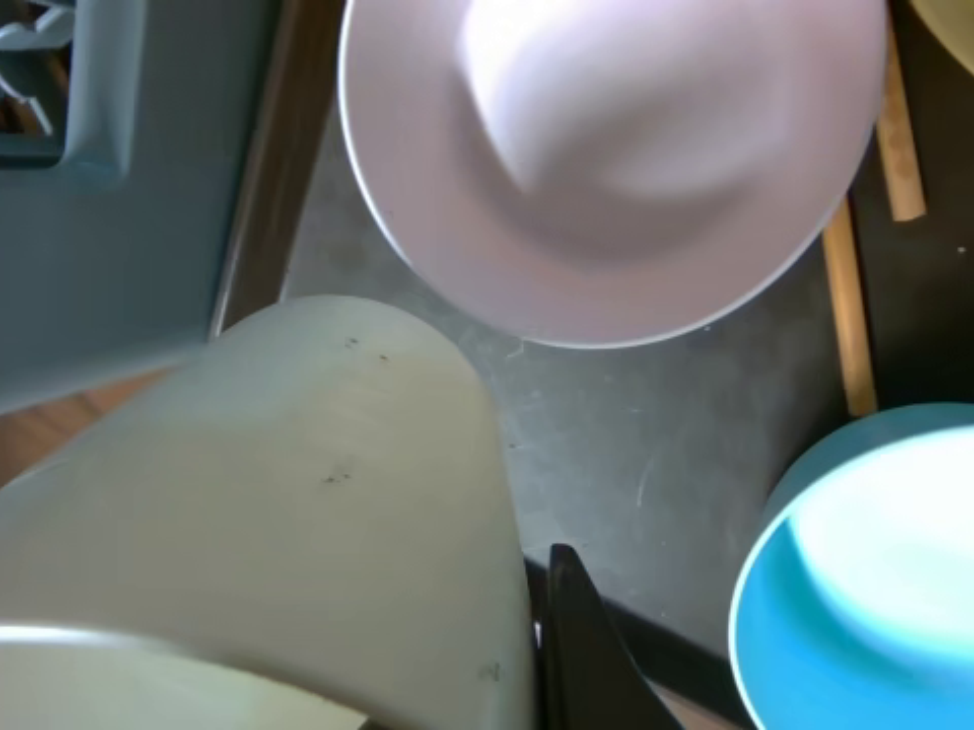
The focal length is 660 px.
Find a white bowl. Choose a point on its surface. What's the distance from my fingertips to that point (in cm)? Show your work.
Where the fingertips would meet: pixel (515, 604), depth ≈ 9.5 cm
White bowl: pixel (607, 144), depth ≈ 18.9 cm
Ahead = object depth - fingertip depth = 18.9 - 9.5 = 9.4 cm
Right of the fingertips ≈ 2.6 cm
Down from the fingertips ≈ -9.7 cm
Total distance = √(ahead² + right² + down²) = √(9.4² + 2.6² + (-9.7)²) = 13.8 cm
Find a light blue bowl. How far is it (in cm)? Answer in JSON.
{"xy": [954, 599], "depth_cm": 19.9}
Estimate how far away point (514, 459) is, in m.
0.226
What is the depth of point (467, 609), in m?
0.066
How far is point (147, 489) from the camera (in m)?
0.065
